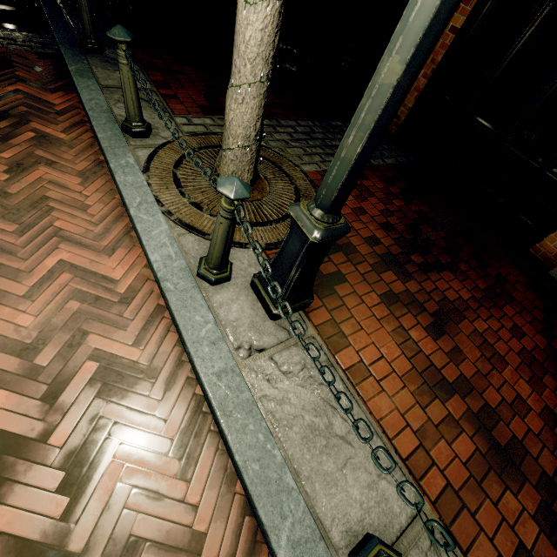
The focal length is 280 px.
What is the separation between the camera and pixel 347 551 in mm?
1417

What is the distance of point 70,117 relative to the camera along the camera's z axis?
10.0 ft

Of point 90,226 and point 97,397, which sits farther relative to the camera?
point 90,226

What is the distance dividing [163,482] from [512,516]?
2.16 m

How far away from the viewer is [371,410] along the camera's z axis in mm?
1922

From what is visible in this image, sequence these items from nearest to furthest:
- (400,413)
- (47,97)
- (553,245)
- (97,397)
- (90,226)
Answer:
(97,397) < (400,413) < (90,226) < (47,97) < (553,245)

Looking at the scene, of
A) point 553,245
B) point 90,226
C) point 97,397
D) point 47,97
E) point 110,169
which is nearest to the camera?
point 97,397

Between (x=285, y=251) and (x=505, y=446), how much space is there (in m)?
2.19

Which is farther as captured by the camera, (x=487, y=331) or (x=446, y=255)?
(x=446, y=255)

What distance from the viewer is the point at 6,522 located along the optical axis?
4.09 ft

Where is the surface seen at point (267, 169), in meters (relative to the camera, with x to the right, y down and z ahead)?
(-0.13, -1.28, 3.27)

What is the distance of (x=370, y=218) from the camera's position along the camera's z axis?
3.33 meters

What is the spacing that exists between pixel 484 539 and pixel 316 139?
442 centimetres

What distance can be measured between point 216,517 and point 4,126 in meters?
3.77

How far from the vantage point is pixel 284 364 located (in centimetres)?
191

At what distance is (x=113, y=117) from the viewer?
3.01 metres

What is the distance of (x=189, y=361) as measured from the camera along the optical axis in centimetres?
188

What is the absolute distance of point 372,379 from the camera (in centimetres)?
206

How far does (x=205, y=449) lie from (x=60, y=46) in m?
5.02

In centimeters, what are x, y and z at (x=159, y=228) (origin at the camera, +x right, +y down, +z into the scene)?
(-97, -41, 229)

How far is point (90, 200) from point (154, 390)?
5.86 ft

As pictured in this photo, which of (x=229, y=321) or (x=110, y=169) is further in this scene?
(x=110, y=169)

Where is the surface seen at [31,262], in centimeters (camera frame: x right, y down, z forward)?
(-175, -11, 198)
